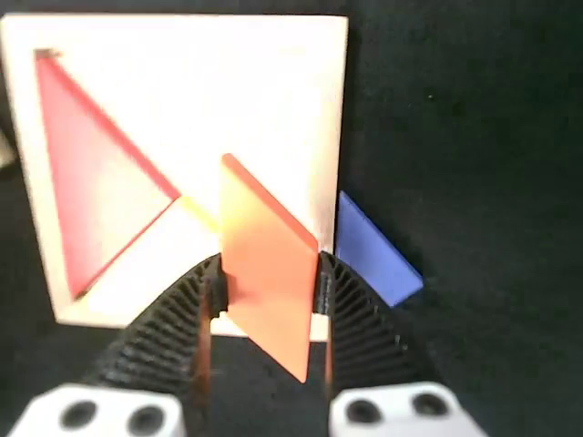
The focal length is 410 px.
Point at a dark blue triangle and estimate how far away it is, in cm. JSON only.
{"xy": [363, 248], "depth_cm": 15.6}
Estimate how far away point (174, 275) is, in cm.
17.2
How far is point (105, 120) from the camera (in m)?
0.154
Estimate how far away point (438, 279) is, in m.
0.162
